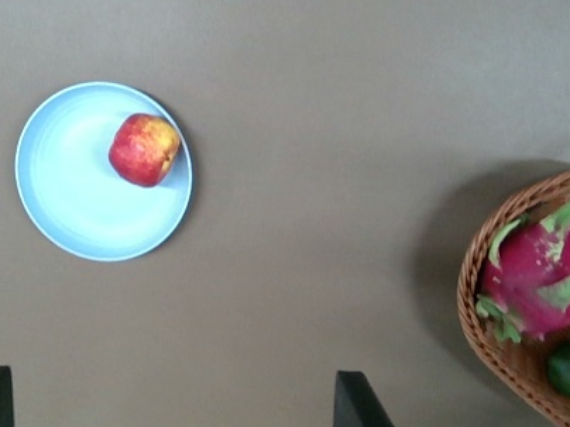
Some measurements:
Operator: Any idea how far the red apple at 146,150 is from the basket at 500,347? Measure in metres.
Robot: 0.414 meters
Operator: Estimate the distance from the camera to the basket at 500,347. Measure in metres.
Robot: 0.558 meters
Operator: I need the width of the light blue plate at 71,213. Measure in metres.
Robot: 0.198 meters
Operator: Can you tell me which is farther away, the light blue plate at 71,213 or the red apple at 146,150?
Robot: The light blue plate
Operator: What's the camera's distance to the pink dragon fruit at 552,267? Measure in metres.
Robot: 0.470 meters
